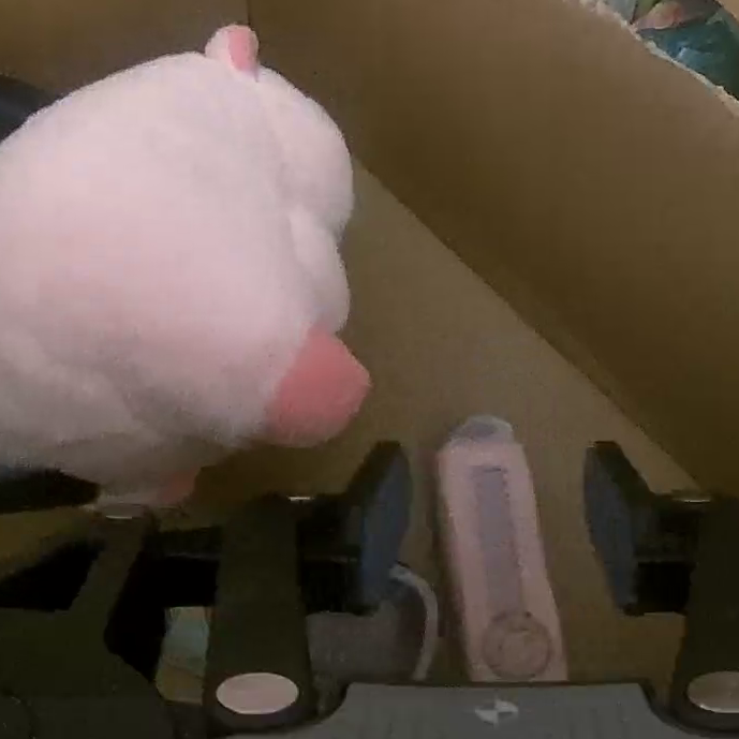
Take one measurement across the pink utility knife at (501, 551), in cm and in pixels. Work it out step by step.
Actual size ≈ 2.4 cm
Edge pixels: (444, 562), (543, 544)
Apparent size = sqrt((543 - 444)^2 + (562 - 544)^2) = 101 px
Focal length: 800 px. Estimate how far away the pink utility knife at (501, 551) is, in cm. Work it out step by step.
Distance = focal length * actual size / apparent size = 800 * 2.4 / 101 = 19.0 cm
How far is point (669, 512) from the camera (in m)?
0.098
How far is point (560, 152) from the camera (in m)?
0.166
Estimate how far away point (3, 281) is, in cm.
10.6
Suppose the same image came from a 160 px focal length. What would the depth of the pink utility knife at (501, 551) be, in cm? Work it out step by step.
Distance = focal length * actual size / apparent size = 160 * 2.4 / 101 = 3.8 cm
